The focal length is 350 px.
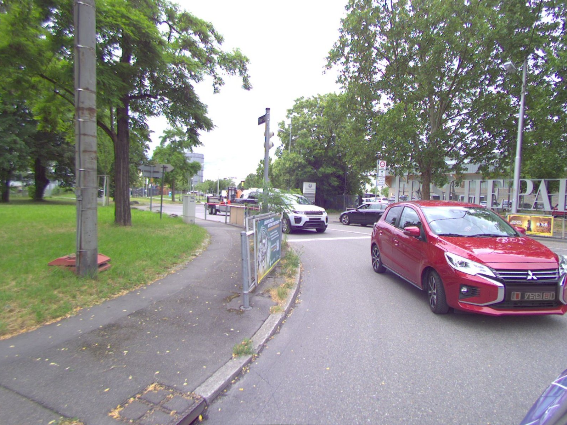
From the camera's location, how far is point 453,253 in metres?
4.53

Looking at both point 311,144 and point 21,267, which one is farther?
point 311,144

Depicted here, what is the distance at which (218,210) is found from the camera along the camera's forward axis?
96.8 feet

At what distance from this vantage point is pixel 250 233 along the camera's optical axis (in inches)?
184

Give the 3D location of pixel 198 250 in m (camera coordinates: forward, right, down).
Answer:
(8.18, -1.98, 0.86)

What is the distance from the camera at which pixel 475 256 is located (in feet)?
14.3

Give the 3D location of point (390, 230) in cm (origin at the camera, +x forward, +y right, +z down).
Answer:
(655, 199, 32)

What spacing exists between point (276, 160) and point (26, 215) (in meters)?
28.2

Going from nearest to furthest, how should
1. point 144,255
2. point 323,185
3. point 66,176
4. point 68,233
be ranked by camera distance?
1. point 144,255
2. point 68,233
3. point 66,176
4. point 323,185

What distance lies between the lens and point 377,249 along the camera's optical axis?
734cm

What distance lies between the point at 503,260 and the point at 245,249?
10.3 feet

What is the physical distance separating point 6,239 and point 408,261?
8.51 metres

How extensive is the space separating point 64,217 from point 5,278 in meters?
9.39

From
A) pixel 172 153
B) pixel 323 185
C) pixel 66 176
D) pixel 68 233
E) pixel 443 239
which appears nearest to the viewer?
pixel 443 239

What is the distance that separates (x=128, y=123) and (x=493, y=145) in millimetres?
26213

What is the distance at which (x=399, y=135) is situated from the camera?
2227 centimetres

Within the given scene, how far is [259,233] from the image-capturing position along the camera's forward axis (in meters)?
5.06

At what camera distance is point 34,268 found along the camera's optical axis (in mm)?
5305

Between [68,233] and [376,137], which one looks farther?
[376,137]

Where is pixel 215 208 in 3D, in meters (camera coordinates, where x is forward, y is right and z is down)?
(29.29, -5.62, -0.32)

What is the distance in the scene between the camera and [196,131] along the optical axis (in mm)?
12686

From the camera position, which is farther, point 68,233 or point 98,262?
point 68,233

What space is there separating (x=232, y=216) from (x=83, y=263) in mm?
11374
